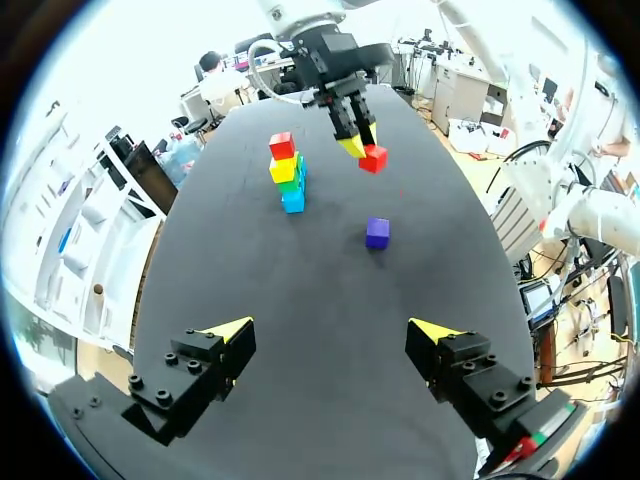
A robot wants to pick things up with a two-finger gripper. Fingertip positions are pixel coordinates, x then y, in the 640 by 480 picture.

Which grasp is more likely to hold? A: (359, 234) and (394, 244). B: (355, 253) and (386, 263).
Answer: A

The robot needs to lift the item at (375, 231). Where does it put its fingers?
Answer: [[359, 234], [394, 238]]

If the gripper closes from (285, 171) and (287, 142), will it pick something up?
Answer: Yes

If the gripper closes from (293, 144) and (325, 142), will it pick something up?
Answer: No

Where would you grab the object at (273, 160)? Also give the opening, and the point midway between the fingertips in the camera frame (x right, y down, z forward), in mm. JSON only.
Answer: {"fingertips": [[270, 155], [302, 152]], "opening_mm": 53, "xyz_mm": [-67, -138, 295]}

